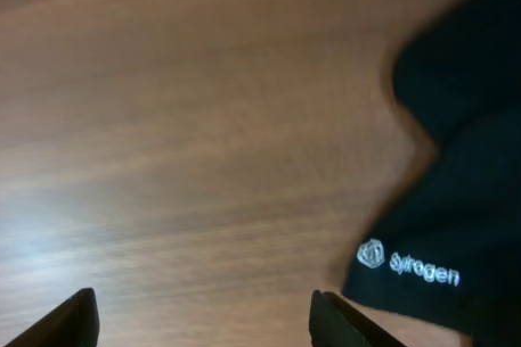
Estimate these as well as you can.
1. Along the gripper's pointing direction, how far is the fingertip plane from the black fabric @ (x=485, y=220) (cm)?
13.4 cm
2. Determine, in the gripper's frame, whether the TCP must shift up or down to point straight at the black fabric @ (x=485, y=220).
down
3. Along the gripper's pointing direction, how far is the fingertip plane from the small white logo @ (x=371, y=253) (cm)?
12.3 cm
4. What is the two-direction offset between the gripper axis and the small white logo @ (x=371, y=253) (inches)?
4.0 in to the right; 2.9 in down
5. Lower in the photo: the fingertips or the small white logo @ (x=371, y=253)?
the fingertips
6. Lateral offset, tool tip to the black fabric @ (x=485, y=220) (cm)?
17.7 cm to the right
